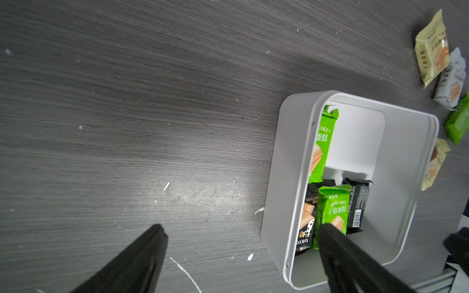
- the storage box at 385,135 along-axis distance ahead of gripper: 0.16 m.
- the black packet at 360,185 distance from fingertips: 0.21 m.
- left or right from the fingertips to the storage box at 385,135: Right.
- remaining gripper advance to the green DRYCAKE packet at 334,196: 0.08 m.
